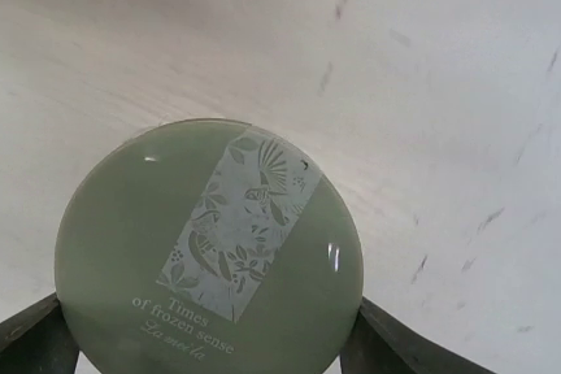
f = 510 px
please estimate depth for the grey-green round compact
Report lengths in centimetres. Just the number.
11.4
